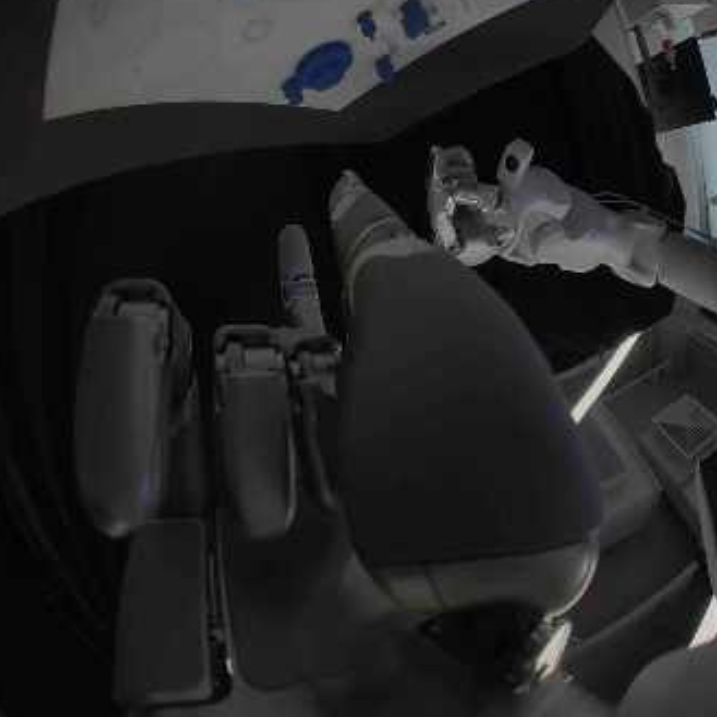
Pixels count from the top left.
(1) How far is the spot at pixel (493, 35) from where the picture was taken (centimetres)? Leave out the unit.
Solution: 29.0
(2) Let me know the depth of the spot at pixel (314, 49). Use centimetres. Leave out the unit.
Solution: 21.3
(3) hey which is further back, the spot at pixel (308, 107) or the spot at pixel (384, 46)
Solution: spot at pixel (308, 107)
(4) Quick one: the spot at pixel (574, 299) or the spot at pixel (493, 64), which is farther out from the camera?
Solution: spot at pixel (574, 299)
(5) What's the distance from my viewpoint to the spot at pixel (406, 160) (centimetres)? Leave out the unit.
Solution: 92.5
